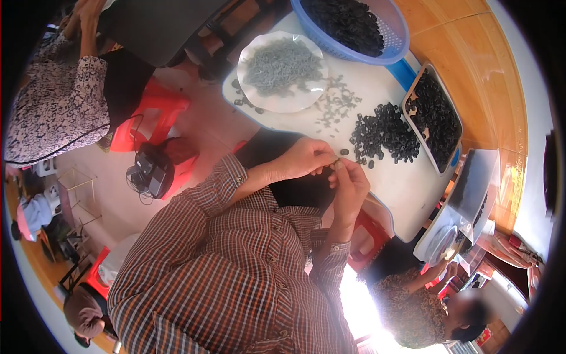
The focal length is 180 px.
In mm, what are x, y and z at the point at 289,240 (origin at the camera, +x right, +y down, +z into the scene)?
(18, 134, 362)

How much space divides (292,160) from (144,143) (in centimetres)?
72.3

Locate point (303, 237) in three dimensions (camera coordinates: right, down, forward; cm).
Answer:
(5.7, 15.4, 43.5)

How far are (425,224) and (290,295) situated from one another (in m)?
0.67

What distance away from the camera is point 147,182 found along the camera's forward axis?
636 mm

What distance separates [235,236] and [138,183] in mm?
656

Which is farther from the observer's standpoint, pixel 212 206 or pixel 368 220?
pixel 368 220

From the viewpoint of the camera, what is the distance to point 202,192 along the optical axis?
0.34m

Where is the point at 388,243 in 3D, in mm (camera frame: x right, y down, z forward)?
(611, 387, 846)

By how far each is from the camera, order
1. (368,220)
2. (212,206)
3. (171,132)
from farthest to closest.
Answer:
(368,220)
(171,132)
(212,206)

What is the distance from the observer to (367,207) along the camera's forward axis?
127.4cm

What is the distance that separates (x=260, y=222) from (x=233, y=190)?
8.1 centimetres

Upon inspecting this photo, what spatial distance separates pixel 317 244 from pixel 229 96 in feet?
1.41

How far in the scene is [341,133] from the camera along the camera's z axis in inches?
15.90

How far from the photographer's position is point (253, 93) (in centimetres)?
34.1

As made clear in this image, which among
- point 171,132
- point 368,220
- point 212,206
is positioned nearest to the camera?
point 212,206

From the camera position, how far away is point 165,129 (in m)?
0.77

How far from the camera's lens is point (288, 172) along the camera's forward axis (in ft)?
1.10

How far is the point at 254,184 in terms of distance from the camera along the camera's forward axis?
1.142 feet

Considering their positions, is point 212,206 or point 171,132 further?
point 171,132

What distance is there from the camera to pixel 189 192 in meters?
0.34

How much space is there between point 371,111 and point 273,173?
29.5cm

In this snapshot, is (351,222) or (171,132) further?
(171,132)
